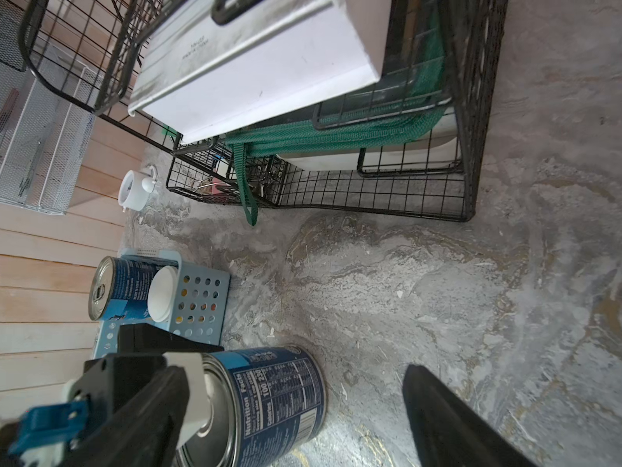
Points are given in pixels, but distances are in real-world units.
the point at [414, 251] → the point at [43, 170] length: 813 mm
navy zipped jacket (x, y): No navy zipped jacket visible
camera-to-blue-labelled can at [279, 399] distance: 205 mm
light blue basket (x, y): [204, 301]
